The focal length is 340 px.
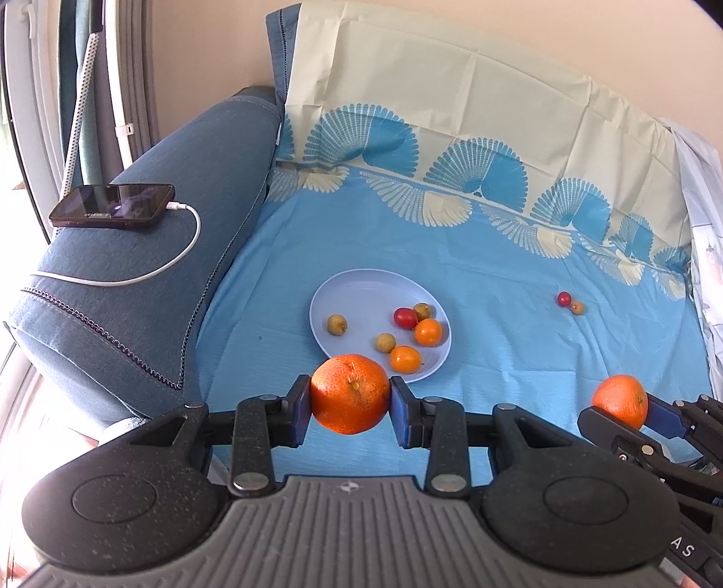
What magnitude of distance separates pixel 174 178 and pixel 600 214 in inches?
38.76

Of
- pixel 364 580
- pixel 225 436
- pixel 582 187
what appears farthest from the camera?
pixel 582 187

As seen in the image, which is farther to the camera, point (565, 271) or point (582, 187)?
point (582, 187)

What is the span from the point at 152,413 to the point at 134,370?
0.050 meters

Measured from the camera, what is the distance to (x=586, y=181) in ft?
2.277

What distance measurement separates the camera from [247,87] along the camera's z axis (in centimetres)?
75.1

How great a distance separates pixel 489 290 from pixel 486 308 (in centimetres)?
4.8

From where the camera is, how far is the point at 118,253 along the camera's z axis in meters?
0.276

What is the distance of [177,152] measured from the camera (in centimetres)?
41.7

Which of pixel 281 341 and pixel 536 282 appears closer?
pixel 281 341

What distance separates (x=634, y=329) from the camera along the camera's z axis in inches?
22.31

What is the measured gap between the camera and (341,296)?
487 millimetres

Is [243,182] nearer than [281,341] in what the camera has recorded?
No

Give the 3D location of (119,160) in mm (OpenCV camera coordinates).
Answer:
(-604, -368, 656)

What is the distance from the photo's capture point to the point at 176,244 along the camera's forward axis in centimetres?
32.2

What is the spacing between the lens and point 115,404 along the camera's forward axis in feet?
0.815

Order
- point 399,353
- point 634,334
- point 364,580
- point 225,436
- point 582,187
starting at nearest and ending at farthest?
1. point 364,580
2. point 225,436
3. point 399,353
4. point 634,334
5. point 582,187

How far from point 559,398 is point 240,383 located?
45.0 cm

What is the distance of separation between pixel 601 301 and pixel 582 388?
0.289 m

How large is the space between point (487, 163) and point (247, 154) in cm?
54.3

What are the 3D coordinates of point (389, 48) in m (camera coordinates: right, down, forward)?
(0.077, -0.543, 0.565)

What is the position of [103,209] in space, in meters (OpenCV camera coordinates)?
(-0.281, -0.105, 0.291)

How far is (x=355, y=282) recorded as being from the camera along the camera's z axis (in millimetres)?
506
